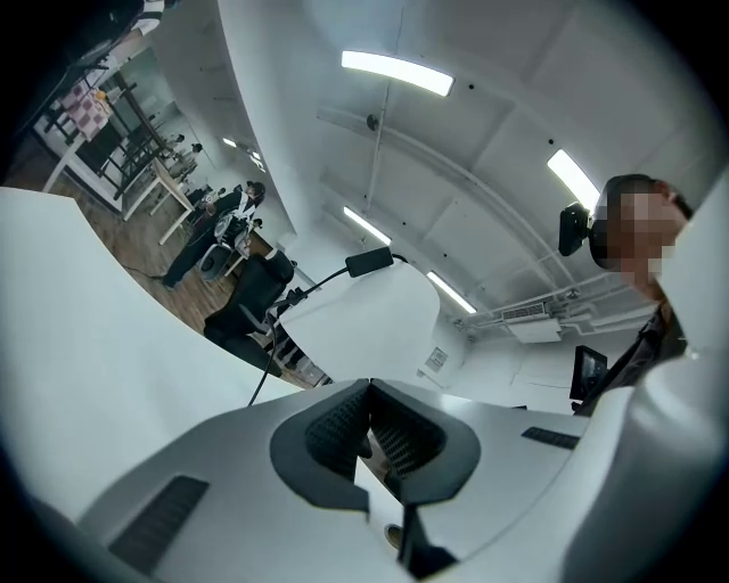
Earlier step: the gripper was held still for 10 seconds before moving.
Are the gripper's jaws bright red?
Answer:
No, they're dark.
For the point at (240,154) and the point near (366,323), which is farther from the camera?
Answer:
The point at (240,154) is more distant.
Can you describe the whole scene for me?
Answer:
A fisheye view looks past a dark two-jawed gripper into a white-walled room with bright ceiling lights. A person with a blurred face is close by on the right, while other people, chairs and tables are on the wooden-looking floor at the left. Pale surfaces and a black cable with a small box on it are in the middle.
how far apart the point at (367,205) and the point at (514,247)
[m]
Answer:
roughly 2.9 meters
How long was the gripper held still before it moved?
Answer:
10 seconds
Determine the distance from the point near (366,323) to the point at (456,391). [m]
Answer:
They're about 4.5 meters apart.
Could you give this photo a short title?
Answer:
Gripper's view of a busy workspace
